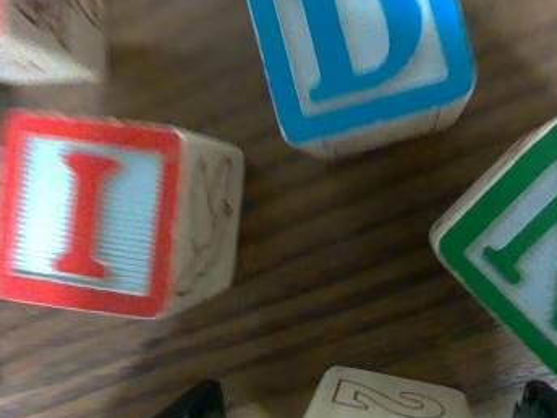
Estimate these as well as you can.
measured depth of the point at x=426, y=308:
10cm
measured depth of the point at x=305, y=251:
11cm
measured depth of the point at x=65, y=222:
9cm
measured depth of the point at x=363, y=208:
11cm
